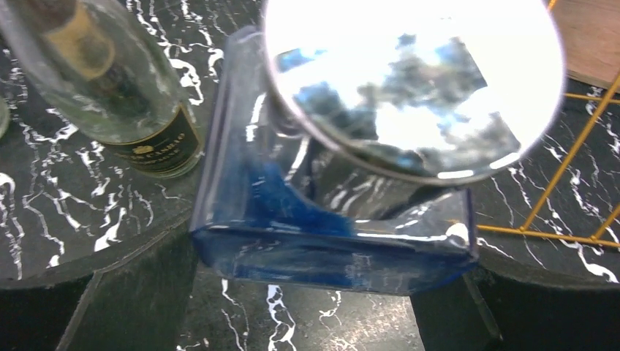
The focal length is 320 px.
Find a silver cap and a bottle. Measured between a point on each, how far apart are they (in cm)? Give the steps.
Silver cap: at (418, 82), depth ≈ 5.5 cm
Bottle: at (101, 74), depth ≈ 17.9 cm
Offset across the image ≈ 14.2 cm
Depth offset = 17.9 − 5.5 = 12.4 cm
Distance = √(offset across the image² + depth offset²) = √(14.2² + 12.4²) = 18.9 cm
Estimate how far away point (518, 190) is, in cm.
36.9
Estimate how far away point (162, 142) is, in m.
0.25
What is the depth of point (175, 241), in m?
0.11
